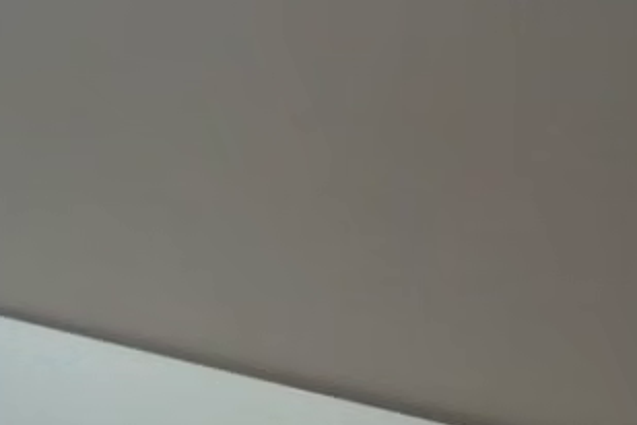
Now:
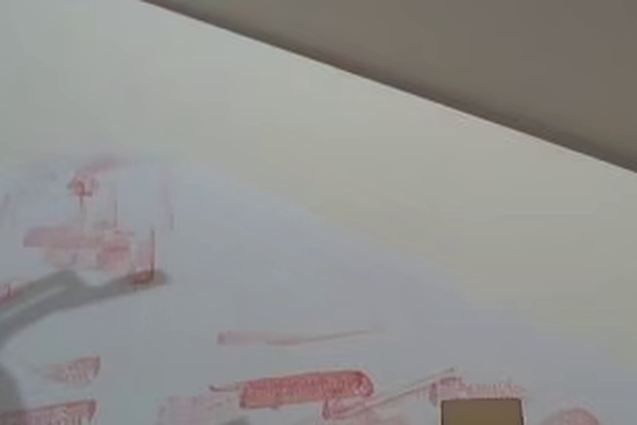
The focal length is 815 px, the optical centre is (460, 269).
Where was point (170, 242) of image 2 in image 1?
out of view
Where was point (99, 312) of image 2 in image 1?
out of view
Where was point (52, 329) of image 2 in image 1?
out of view
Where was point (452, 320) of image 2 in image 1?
out of view
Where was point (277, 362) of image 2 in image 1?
out of view
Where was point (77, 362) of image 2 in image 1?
out of view
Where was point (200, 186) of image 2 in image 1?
out of view
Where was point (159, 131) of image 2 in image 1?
out of view
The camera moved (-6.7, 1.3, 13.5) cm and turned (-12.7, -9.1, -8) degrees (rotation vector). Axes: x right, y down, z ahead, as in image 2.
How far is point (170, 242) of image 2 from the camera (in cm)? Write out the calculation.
Same point in image 1: out of view, so can't triangulate
Estimated depth ≈ 32.1 cm
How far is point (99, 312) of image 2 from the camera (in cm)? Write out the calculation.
Same point in image 1: out of view, so can't triangulate
Estimated depth ≈ 28.6 cm
